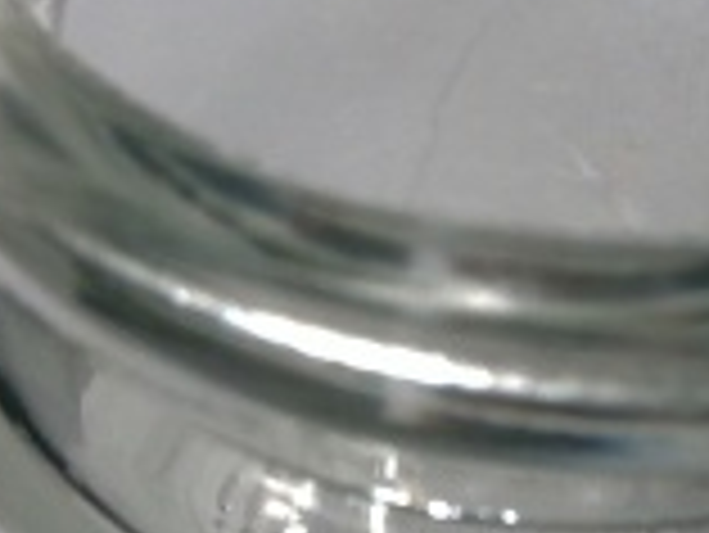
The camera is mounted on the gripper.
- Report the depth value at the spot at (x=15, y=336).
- It's about 8.3 cm away.
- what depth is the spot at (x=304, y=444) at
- I'd estimate 7.7 cm.
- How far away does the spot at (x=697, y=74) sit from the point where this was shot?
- The spot at (x=697, y=74) sits about 22.7 cm away.
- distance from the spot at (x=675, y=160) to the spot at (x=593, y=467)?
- They're about 15.8 cm apart.
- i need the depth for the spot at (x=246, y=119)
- Its depth is about 22.1 cm.
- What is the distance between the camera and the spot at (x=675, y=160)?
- That's 21.7 cm.
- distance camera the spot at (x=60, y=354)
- The camera is 8.3 cm from the spot at (x=60, y=354).
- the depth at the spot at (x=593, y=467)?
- I'd estimate 7.3 cm.
